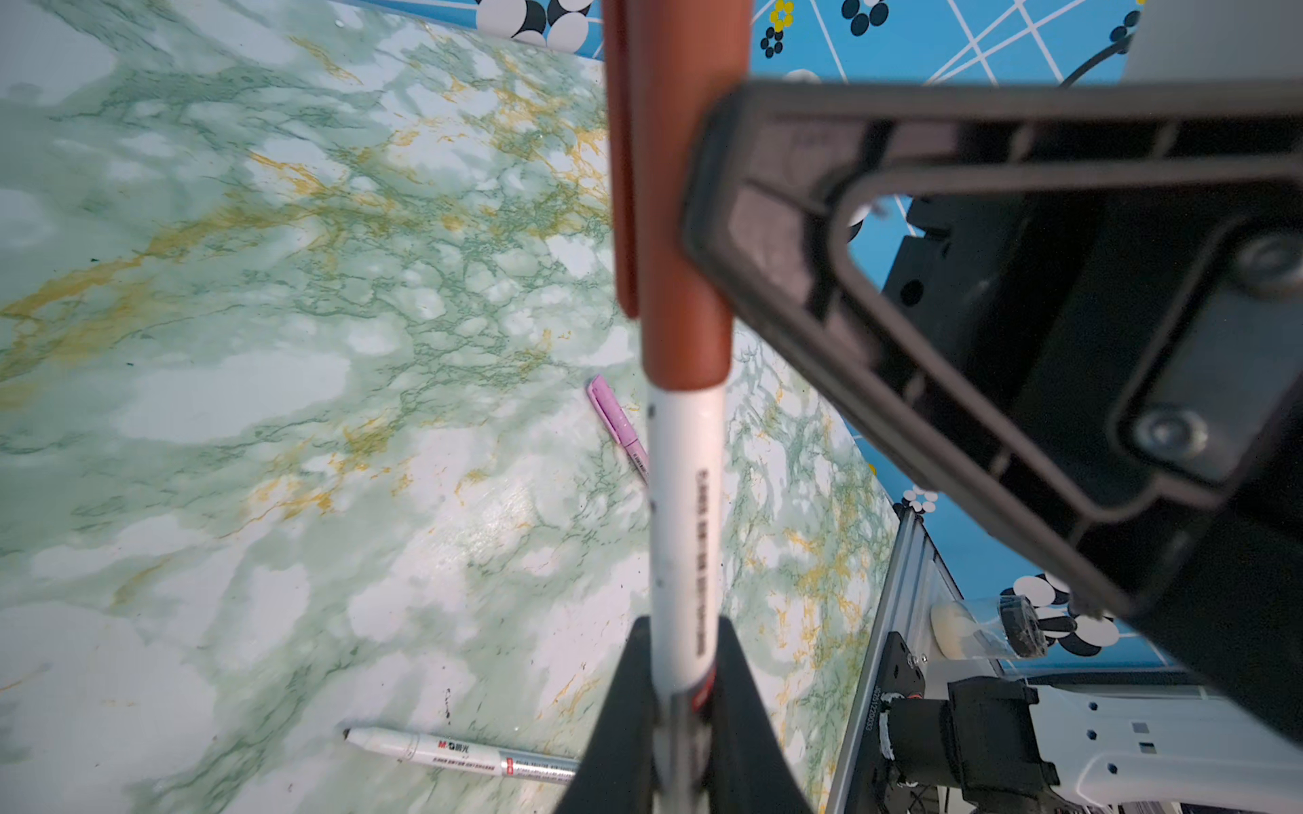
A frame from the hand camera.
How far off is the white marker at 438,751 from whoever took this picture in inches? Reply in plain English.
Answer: Looks like 8.4 inches.
